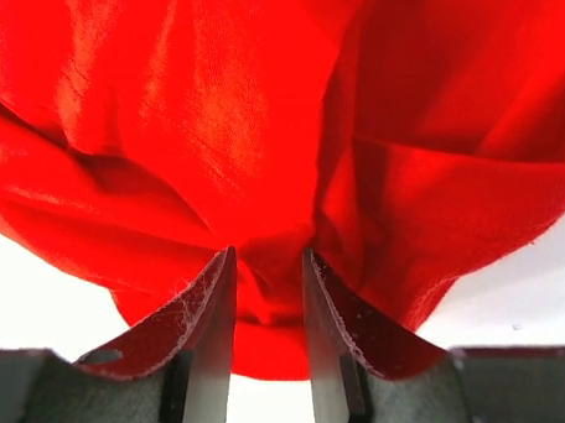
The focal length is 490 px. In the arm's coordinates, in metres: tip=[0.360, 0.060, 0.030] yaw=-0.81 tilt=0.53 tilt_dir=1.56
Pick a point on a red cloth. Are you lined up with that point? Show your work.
Red cloth: pixel (388, 85)
Going straight down, the gripper lands at: (270, 263)
Offset right in the picture ≈ 0.028 m
Offset up in the picture ≈ 0.056 m
Picture right, in the arm's axes = (cos(yaw), sin(yaw)) = (cos(-0.81), sin(-0.81)) = (0.689, -0.724)
Picture up, in the arm's axes = (-sin(yaw), cos(yaw)) = (0.724, 0.689)
Move = offset right × picture right + offset up × picture up = 0.028 × (0.689, -0.724) + 0.056 × (0.724, 0.689) = (0.060, 0.018) m
Target = tip + move = (0.360, 0.060) + (0.060, 0.018) = (0.420, 0.078) m
Distance to move = √(0.060² + 0.018²) = 0.063 m
Lined up (within 0.02 m)? 0.063 ≥ 0.02, so no
